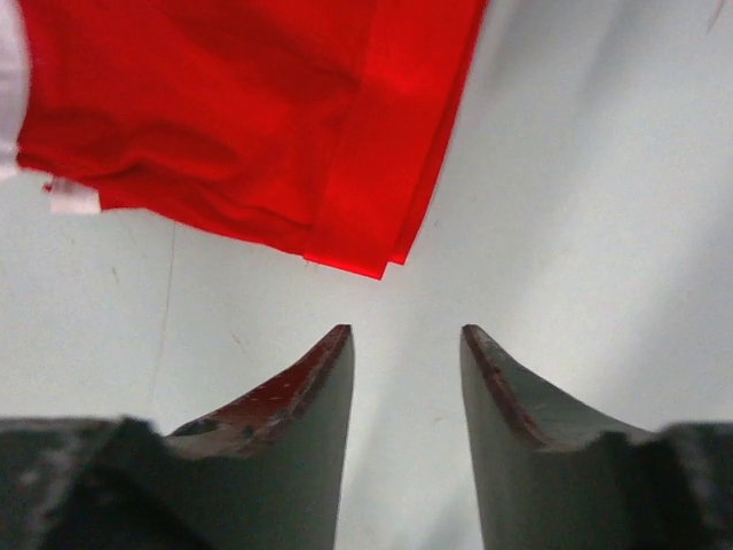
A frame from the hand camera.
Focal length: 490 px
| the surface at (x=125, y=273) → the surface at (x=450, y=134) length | 0.181 m |
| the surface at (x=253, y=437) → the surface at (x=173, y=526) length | 0.025 m |
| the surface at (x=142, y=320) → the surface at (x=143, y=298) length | 0.013 m |
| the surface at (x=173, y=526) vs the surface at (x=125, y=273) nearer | the surface at (x=173, y=526) |
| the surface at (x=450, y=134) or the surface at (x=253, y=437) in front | the surface at (x=253, y=437) |
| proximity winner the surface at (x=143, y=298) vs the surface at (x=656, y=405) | the surface at (x=656, y=405) |
